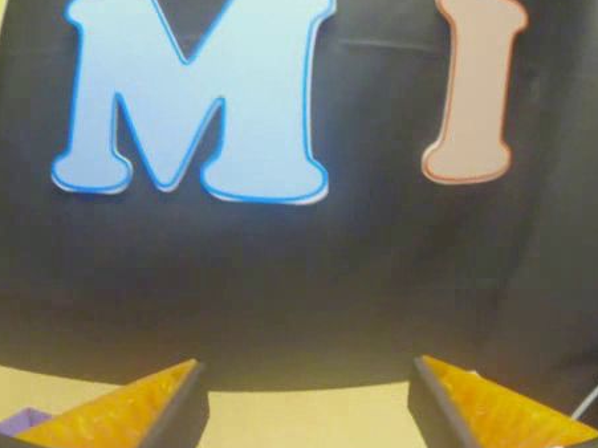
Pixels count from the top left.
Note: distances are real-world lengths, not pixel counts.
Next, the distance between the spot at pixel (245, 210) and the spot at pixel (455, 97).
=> 0.333 metres
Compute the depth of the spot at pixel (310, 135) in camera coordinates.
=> 0.520 metres
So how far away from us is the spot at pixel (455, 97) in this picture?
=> 0.534 metres
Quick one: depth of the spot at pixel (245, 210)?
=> 0.532 metres
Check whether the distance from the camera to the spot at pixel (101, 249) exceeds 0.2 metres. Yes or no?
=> Yes
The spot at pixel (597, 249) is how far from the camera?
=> 0.594 metres
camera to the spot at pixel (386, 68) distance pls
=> 0.513 metres
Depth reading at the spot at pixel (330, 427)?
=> 0.545 metres
